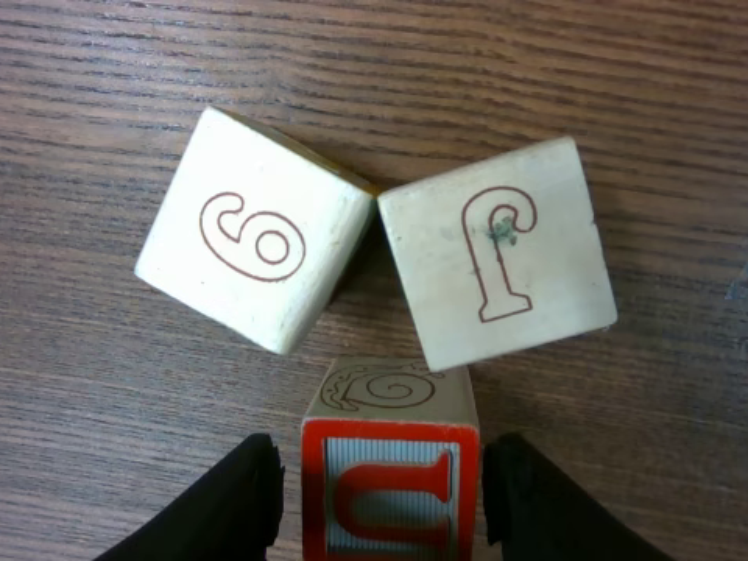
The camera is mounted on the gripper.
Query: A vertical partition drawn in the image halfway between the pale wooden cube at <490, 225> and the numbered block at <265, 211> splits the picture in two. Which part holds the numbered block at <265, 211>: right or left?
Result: Left.
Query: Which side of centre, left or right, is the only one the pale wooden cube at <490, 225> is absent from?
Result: Left.
